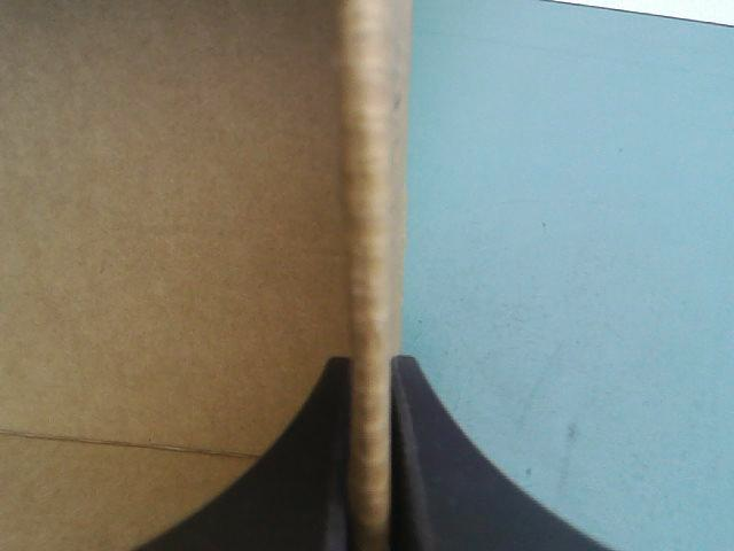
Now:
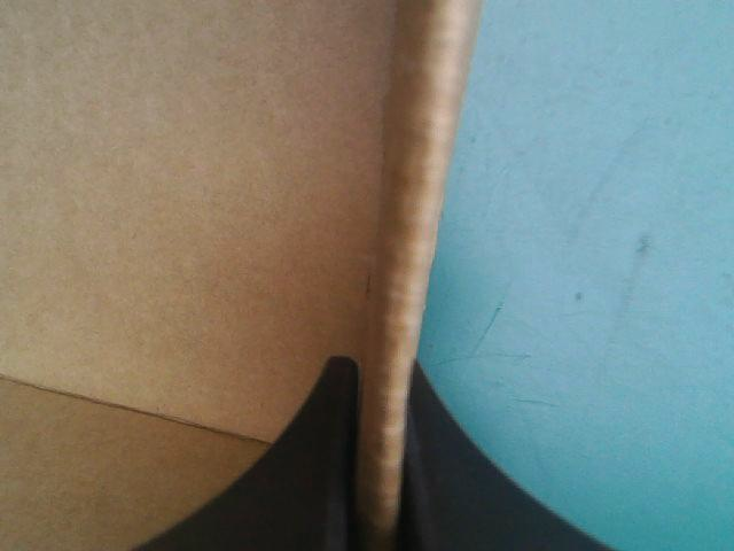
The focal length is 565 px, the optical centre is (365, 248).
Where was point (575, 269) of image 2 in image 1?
[524, 448]
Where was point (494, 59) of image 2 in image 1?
[458, 299]
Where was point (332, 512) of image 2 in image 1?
on the gripper
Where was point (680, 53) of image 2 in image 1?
[580, 298]
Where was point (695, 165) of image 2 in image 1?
[601, 373]
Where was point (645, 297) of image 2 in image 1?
[578, 472]
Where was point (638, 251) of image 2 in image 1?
[569, 436]
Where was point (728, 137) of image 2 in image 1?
[621, 354]
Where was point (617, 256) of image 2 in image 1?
[554, 439]
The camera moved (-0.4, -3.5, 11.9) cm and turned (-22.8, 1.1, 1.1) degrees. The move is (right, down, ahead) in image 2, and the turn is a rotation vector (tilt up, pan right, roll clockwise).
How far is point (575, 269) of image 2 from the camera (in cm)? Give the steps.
Same point in image 1: (524, 448)
Lens distortion: small
With the camera's turn undone = (524, 448) rotated by (22.8, -1.1, -1.1) degrees = (505, 212)
Shift in x = 505 − 575 = -70 px
Pixels from centre = 505 − 365 = 140 px
Depth = (focal length × move right − pixels from centre × move ahead) ÷ shift = (565 × (-0.4) − 140 × 11.9) ÷ (-70) = (-226 − 1666) ÷ (-70) = -1892 ÷ (-70) = 27.0 cm
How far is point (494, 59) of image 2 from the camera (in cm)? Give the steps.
Same point in image 1: (458, 299)
Lens distortion: small
With the camera's turn undone = (458, 299) rotated by (22.8, -1.1, -1.1) degrees = (449, 67)
Shift in x = 449 − 494 = -45 px
Pixels from centre = 449 − 365 = 84 px
Depth = (focal length × move right − pixels from centre × move ahead) ÷ shift = (565 × (-0.4) − 84 × 11.9) ÷ (-45) = (-226 − 999.6) ÷ (-45) = -1225.6 ÷ (-45) = 27.2 cm
